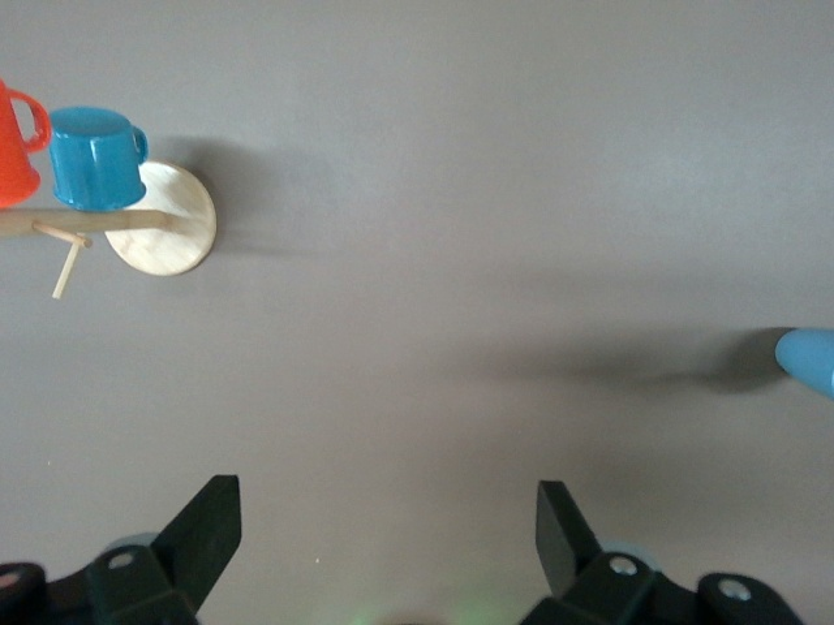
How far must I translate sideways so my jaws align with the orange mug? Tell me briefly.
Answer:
Maybe 255 mm to the left.
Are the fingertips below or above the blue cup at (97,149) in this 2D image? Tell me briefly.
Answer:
The fingertips appear below the blue cup at (97,149) in the 2D image.
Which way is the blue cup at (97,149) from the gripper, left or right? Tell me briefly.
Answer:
For the blue cup at (97,149), it's left.
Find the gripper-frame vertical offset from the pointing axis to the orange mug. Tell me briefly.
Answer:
Jog 141 mm up.
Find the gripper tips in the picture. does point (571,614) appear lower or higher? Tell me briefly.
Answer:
In the picture, point (571,614) appears lower than the gripper tips.
